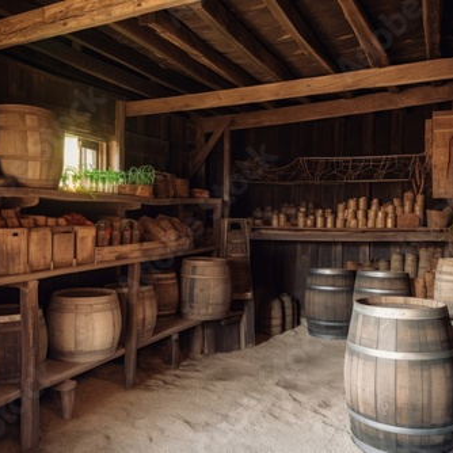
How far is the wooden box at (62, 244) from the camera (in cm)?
372.7
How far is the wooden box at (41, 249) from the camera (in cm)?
349.0
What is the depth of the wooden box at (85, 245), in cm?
394.5
